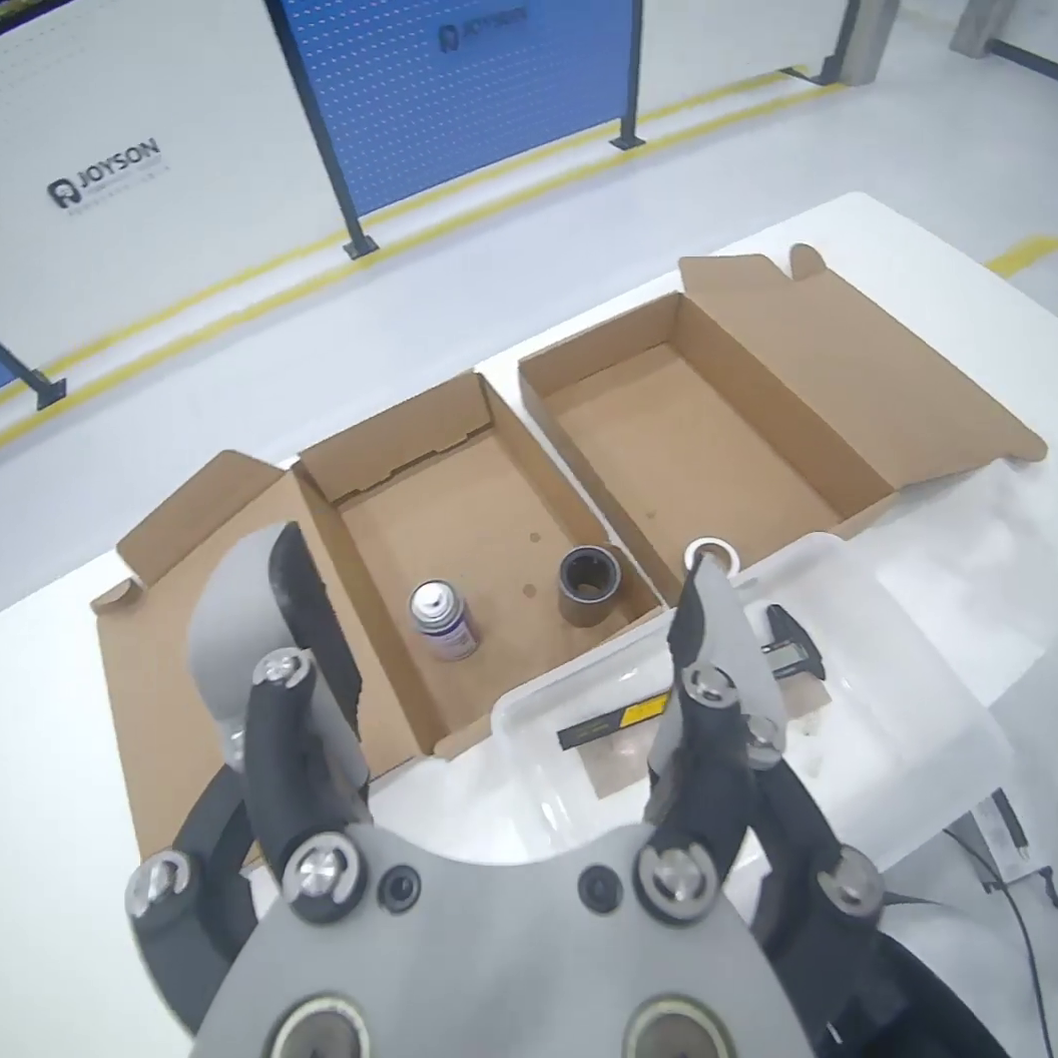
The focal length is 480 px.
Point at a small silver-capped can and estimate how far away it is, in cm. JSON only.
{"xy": [440, 615], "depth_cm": 35.6}
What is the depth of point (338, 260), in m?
2.055
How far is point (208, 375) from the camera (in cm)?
183.3
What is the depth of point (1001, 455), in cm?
46.1
